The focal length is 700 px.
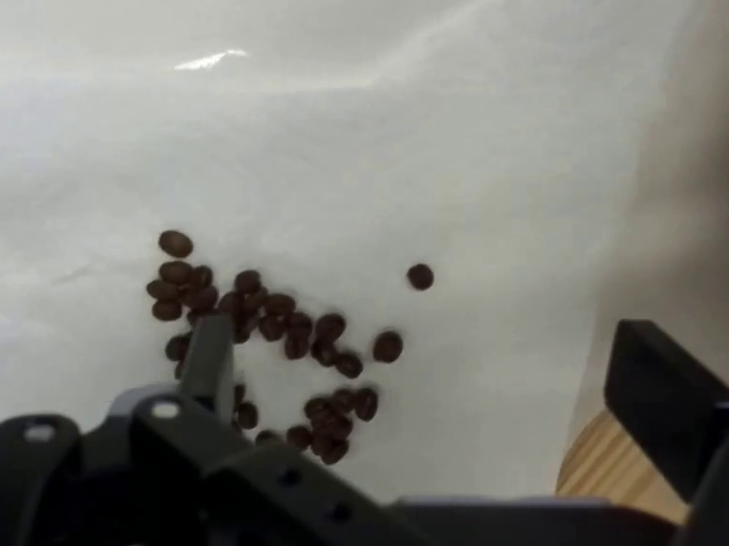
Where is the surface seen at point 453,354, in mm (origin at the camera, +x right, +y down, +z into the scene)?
(30, 28, 243)

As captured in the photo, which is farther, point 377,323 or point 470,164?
point 377,323

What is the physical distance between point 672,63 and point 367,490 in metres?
0.175

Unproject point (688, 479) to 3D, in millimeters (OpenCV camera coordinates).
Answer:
(59, 38, 137)

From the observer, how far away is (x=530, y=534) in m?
0.093

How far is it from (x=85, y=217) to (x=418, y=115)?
0.343ft

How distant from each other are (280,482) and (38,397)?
0.181 metres

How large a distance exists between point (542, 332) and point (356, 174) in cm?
8.5

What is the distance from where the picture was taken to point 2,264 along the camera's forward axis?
212mm

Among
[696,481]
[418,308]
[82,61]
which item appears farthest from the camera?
[418,308]

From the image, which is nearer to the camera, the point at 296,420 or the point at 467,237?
the point at 467,237

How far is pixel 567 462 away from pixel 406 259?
0.345ft

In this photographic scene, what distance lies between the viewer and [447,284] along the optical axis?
0.757 feet

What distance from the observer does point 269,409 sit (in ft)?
0.810

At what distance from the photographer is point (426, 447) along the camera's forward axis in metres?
0.260

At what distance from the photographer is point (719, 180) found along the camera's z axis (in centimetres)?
22.3

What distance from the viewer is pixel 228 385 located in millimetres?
139

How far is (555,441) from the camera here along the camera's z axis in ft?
0.866

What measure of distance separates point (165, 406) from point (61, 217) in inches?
4.67

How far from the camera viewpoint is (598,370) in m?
0.252

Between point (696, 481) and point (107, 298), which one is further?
point (107, 298)

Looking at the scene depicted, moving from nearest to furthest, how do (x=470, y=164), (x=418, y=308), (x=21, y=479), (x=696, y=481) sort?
(x=21, y=479) → (x=696, y=481) → (x=470, y=164) → (x=418, y=308)

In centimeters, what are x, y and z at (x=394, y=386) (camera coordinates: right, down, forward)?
(1.0, 4.0, 24.7)
